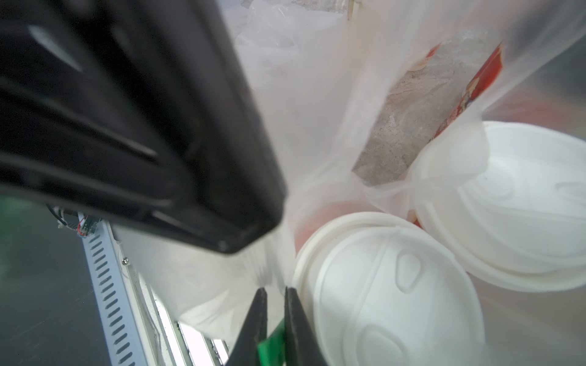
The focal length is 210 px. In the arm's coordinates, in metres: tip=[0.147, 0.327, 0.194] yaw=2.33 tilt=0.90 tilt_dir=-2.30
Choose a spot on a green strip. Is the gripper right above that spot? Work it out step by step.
Green strip: pixel (269, 345)
Where the gripper would land: (295, 289)
Gap right in the picture ≈ -0.002 m
Gap up in the picture ≈ -0.011 m
Picture right, in the arm's axes = (cos(yaw), sin(yaw)) = (cos(2.33), sin(2.33)) = (-0.688, 0.725)
Picture up, in the arm's axes = (-sin(yaw), cos(yaw)) = (-0.725, -0.688)
Move = gap right × picture right + gap up × picture up = -0.002 × (-0.688, 0.725) + (-0.011) × (-0.725, -0.688) = (0.009, 0.006) m
New position = tip + move = (0.147, 0.327) + (0.009, 0.006) = (0.156, 0.333) m
Distance to move = √(0.009² + 0.006²) = 0.011 m
Lined up (within 0.02 m)? 0.011 < 0.02, so yes
